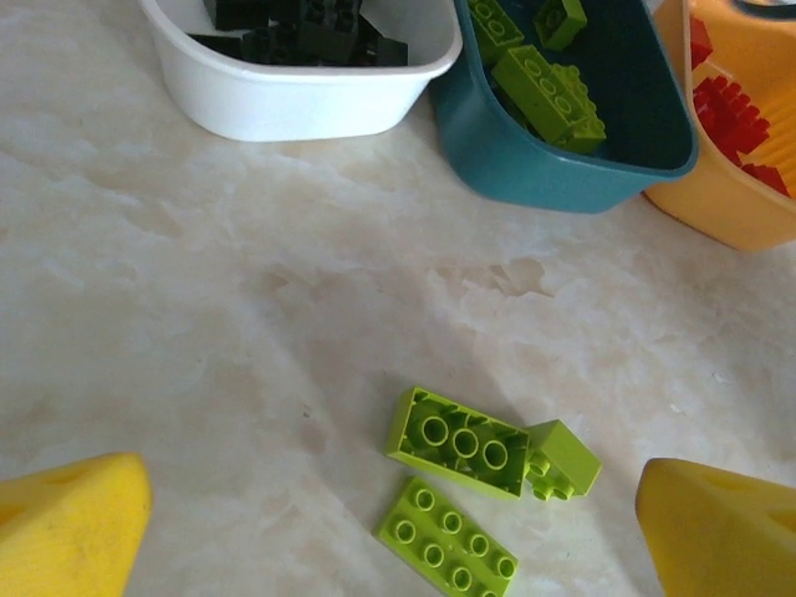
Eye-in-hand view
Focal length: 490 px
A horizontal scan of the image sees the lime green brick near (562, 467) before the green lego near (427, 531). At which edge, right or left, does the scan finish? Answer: left
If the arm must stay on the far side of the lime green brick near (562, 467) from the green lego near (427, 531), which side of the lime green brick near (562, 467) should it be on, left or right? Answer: right
